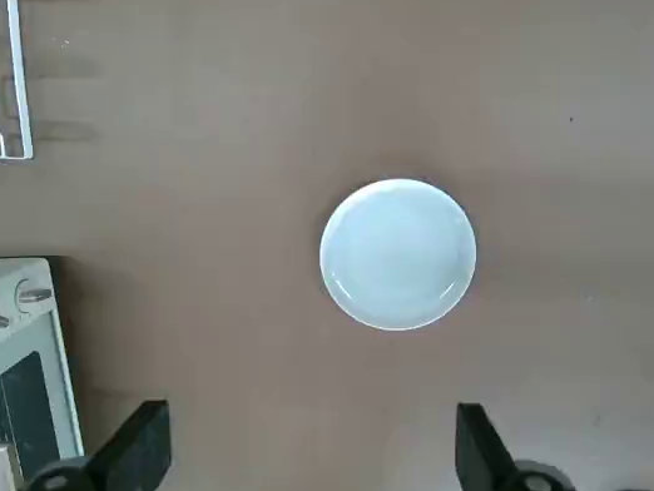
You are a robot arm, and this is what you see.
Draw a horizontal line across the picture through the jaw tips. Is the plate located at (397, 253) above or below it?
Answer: above
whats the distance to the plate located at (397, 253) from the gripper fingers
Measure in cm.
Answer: approx. 45 centimetres
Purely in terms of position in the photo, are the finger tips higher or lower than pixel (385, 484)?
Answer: higher
